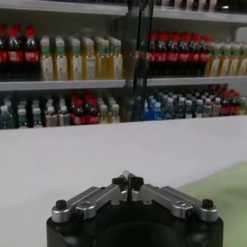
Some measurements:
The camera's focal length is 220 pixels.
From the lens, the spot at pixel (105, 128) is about 48.4 centimeters away.
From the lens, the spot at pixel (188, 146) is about 44.8 centimeters away.
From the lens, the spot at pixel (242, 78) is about 144.9 centimeters away.
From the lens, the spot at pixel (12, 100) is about 122.4 centimeters away.
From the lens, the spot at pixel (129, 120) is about 122.2 centimeters away.
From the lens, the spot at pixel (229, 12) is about 131.9 centimeters away.
